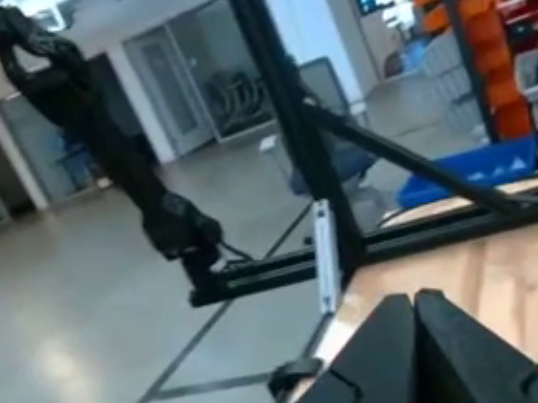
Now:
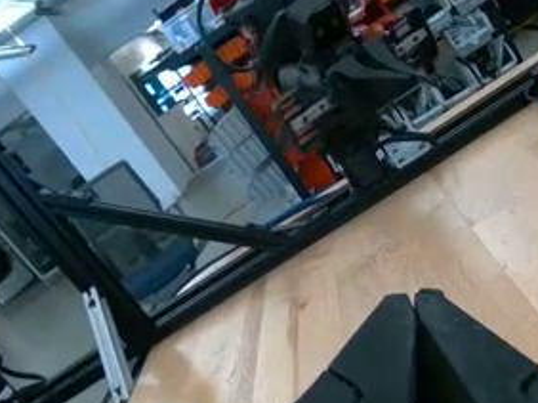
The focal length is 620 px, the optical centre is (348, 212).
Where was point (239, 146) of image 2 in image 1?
[444, 74]
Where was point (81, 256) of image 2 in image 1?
[323, 170]
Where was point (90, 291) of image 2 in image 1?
[322, 202]
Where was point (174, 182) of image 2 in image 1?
[359, 85]
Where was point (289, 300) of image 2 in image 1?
[512, 276]
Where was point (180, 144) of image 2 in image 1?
[374, 49]
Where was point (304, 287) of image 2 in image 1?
[532, 268]
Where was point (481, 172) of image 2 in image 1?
out of view
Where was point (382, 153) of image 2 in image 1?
out of view
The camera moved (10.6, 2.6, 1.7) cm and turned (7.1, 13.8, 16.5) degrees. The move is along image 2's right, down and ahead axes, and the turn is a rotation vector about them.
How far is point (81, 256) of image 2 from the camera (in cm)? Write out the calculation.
In image 1: (323, 170)
Lens distortion: small
Without the rotation = (323, 170) rotated by (-7.1, -13.8, -16.5) degrees = (171, 277)
Shift in x = 171 - 81 = 90 px
Pixels from centre = 171 - 348 = -177 px
Depth = (focal length * move right - pixels from centre * move ahead) / shift = (620 * 10.6 - (-177) * 1.7) / 90 = (6572 - (-300.9)) / 90 = 6872.9 / 90 = 76.4 cm
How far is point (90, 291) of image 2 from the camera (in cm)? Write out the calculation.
In image 1: (322, 202)
Lens distortion: small
Without the rotation = (322, 202) rotated by (-7.1, -13.8, -16.5) degrees = (179, 310)
Shift in x = 179 - 90 = 89 px
Pixels from centre = 179 - 348 = -169 px
Depth = (focal length * move right - pixels from centre * move ahead) / shift = (620 * 10.6 - (-169) * 1.7) / 89 = (6572 - (-287.3)) / 89 = 6859.3 / 89 = 77.1 cm
